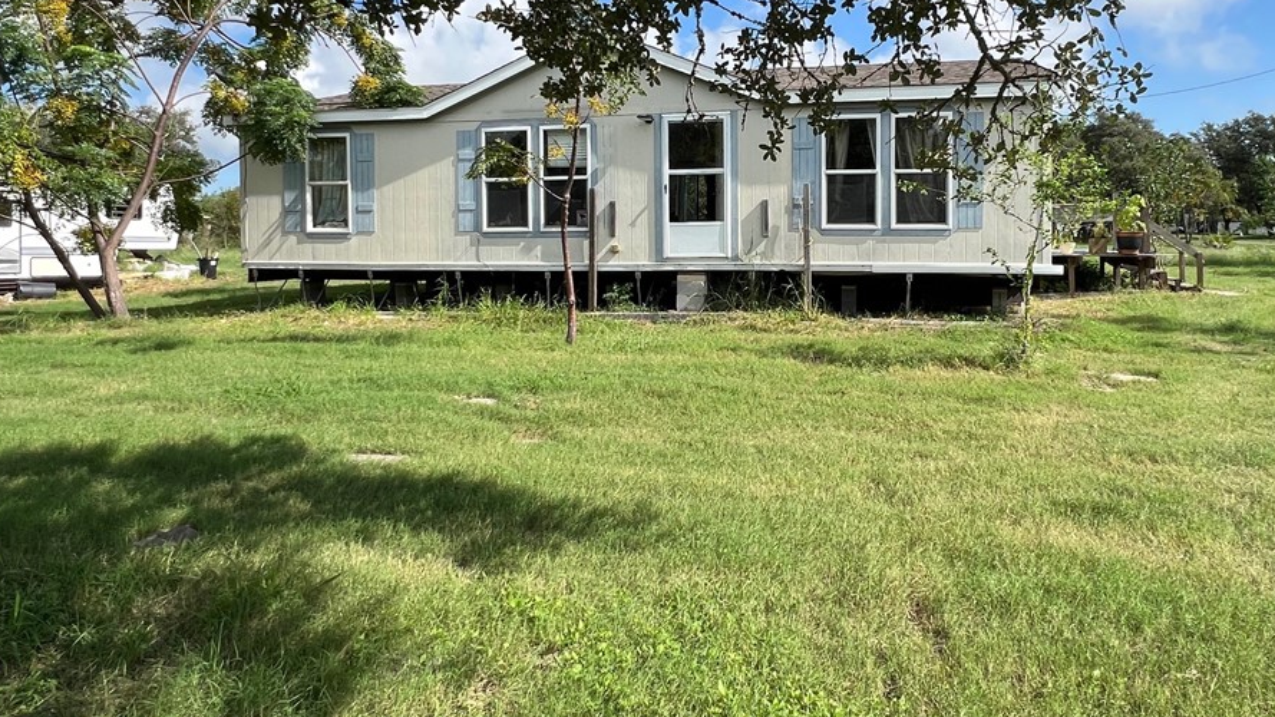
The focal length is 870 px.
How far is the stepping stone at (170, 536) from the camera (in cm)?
345.9
